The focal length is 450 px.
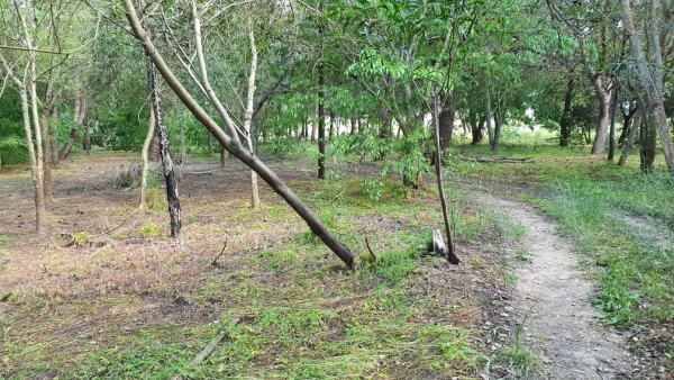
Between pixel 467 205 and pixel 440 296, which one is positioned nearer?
pixel 440 296

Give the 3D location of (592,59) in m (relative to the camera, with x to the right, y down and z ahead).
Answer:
(5.84, -2.99, 10.29)

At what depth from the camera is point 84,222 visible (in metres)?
8.22

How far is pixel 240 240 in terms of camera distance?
6602 mm

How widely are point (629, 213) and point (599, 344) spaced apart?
504 centimetres

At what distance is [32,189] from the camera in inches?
497

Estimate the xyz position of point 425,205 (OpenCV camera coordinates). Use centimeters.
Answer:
(169, 29, 865)

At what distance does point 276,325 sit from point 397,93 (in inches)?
288

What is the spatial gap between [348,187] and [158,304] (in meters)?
6.92

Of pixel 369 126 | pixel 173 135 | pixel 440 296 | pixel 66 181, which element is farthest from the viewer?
pixel 173 135

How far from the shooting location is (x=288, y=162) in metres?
18.9

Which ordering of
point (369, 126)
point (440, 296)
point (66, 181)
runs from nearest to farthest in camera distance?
point (440, 296) < point (369, 126) < point (66, 181)

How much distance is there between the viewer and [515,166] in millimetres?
15547

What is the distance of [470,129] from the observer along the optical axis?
37812 mm

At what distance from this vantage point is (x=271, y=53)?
31.1ft

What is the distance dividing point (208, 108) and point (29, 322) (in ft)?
33.0

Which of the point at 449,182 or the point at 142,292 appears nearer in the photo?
the point at 142,292

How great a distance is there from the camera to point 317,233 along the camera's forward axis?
4.45 metres

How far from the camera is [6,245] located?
21.9 feet

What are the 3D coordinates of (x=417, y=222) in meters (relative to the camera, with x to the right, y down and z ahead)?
(1.27, 0.51, 7.13)

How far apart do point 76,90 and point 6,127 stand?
5202 mm

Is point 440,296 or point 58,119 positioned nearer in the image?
point 440,296

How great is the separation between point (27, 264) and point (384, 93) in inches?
237
